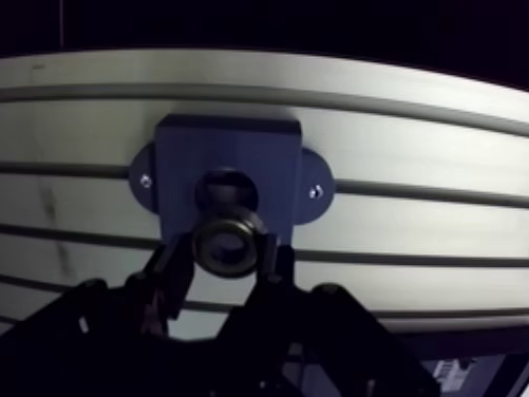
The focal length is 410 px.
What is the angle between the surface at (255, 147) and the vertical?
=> 87°
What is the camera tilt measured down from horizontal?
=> 64°
